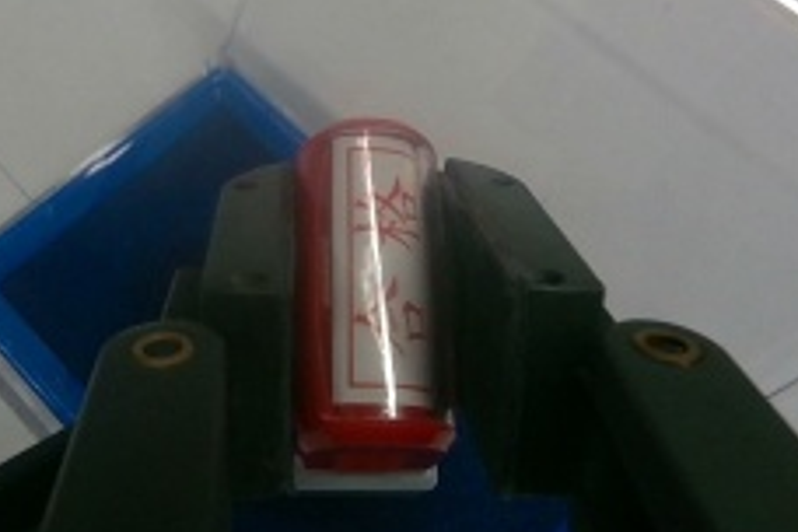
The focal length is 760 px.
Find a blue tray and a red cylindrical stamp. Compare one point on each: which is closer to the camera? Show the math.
Blue tray: at (61, 281), depth ≈ 16.1 cm
Red cylindrical stamp: at (369, 404), depth ≈ 8.3 cm
Comparison: 8.3 < 16.1
Closer to the camera: red cylindrical stamp
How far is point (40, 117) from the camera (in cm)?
19.6
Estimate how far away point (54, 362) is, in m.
0.154
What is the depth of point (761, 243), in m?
0.200
